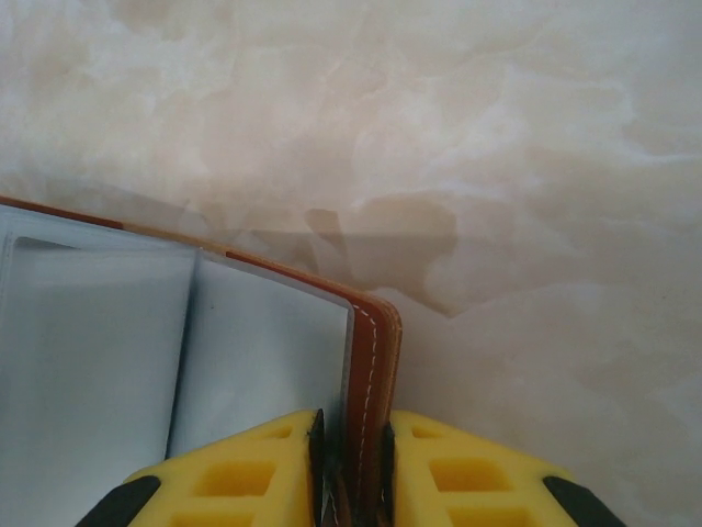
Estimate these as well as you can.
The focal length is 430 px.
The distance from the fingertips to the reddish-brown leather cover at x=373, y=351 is 19 mm.
